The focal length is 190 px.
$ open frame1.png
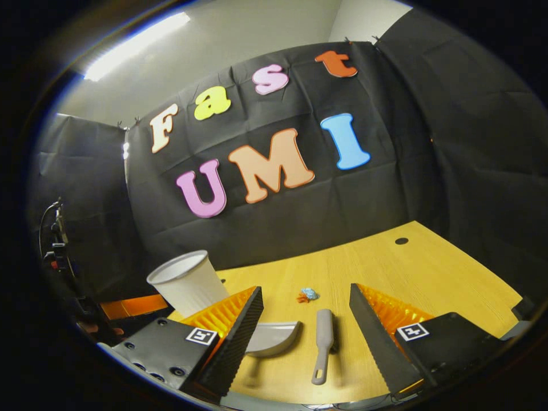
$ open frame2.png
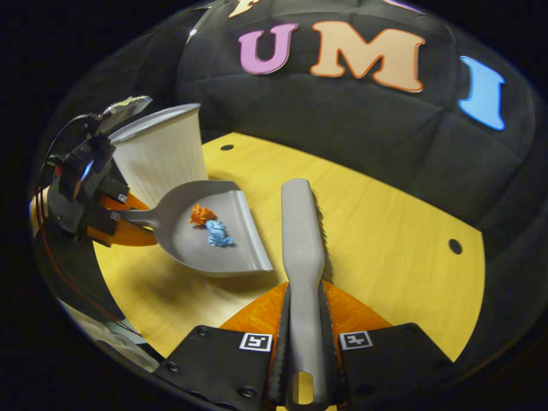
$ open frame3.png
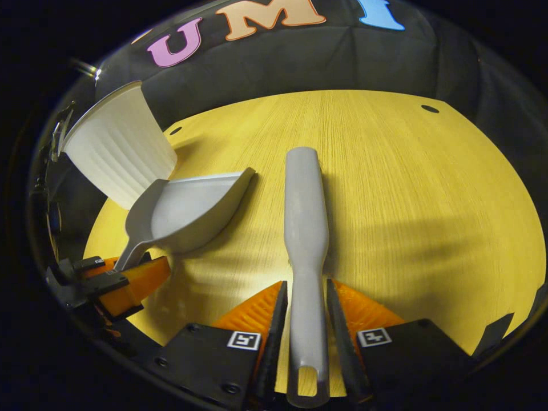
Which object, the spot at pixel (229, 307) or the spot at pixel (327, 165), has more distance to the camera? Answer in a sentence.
Between the spot at pixel (229, 307) and the spot at pixel (327, 165), the more distant from the lens is the spot at pixel (327, 165).
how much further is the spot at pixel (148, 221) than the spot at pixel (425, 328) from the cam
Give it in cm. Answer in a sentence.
The depth of the spot at pixel (148, 221) exceeds that of the spot at pixel (425, 328) by 21.7 centimeters.
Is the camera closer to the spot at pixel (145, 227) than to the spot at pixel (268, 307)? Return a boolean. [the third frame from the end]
False
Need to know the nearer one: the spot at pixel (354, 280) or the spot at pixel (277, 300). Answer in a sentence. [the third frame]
The nearer to the camera, of the spot at pixel (354, 280) and the spot at pixel (277, 300), is the spot at pixel (277, 300).
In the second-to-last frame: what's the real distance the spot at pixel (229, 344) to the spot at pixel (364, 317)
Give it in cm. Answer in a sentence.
The distance separating the spot at pixel (229, 344) and the spot at pixel (364, 317) is roughly 7.1 centimeters.
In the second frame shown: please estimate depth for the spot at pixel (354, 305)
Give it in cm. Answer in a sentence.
The spot at pixel (354, 305) appears at a camera distance of 8.9 centimeters.
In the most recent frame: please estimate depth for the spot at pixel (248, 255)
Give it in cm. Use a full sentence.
The camera's distance to the spot at pixel (248, 255) comes out to 18.9 centimeters.
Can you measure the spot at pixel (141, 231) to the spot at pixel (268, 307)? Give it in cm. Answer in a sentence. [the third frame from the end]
The distance of the spot at pixel (141, 231) from the spot at pixel (268, 307) is about 88.8 centimeters.
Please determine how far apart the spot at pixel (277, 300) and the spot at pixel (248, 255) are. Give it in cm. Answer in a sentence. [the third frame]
Going straight from the spot at pixel (277, 300) to the spot at pixel (248, 255) covers 8.6 centimeters.
